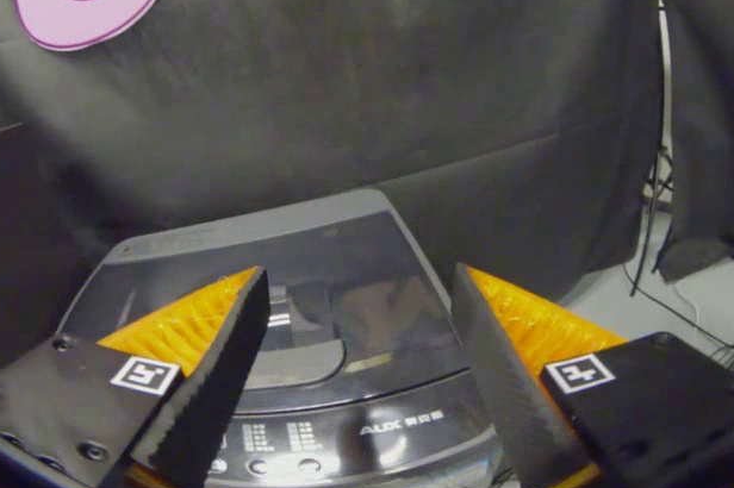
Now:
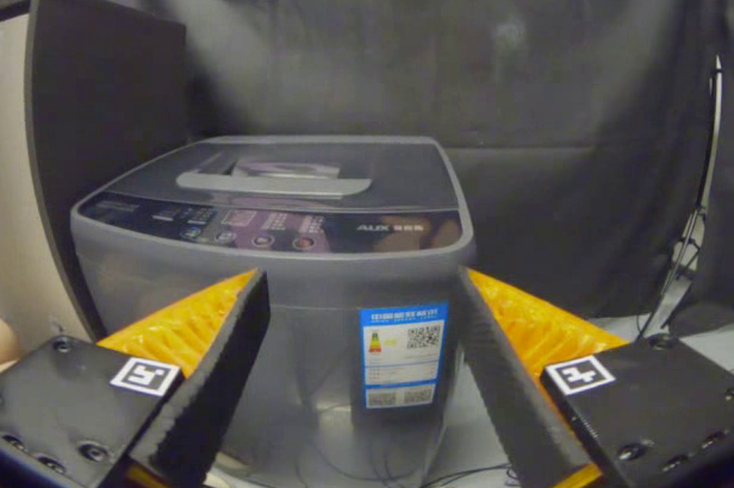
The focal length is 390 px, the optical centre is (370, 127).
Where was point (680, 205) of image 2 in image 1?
[647, 156]
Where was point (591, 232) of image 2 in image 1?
[566, 215]
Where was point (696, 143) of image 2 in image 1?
[655, 96]
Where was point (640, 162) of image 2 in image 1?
[604, 132]
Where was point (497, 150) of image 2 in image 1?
[453, 164]
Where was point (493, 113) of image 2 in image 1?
[440, 124]
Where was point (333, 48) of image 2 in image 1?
[220, 90]
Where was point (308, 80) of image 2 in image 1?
[202, 138]
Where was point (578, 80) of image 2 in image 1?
[529, 62]
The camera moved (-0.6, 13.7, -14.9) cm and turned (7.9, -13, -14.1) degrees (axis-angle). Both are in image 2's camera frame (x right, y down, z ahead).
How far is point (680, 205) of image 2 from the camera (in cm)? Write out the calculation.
Same point in image 1: (647, 156)
Lens distortion: too large to triangulate
Depth by eye ≈ 70.0 cm
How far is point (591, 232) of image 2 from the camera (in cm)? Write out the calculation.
Same point in image 1: (566, 215)
Lens distortion: too large to triangulate
Depth by eye ≈ 69.4 cm
